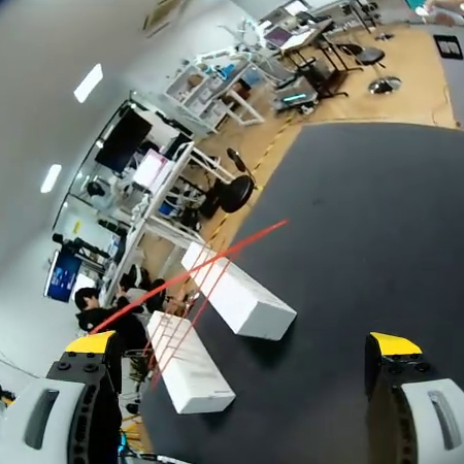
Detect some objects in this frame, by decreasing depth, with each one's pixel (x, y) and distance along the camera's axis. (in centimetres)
1. white shelf: [179, 85]; 350.0 cm
2. white desk: [227, 89]; 225.2 cm
3. white desk: [151, 222]; 184.0 cm
4. black monitor: [62, 276]; 180.5 cm
5. black monitor: [130, 131]; 173.0 cm
6. black office chair: [234, 195]; 156.1 cm
7. white rectangular box: [193, 383]; 34.0 cm
8. white rectangular box: [250, 309]; 30.2 cm

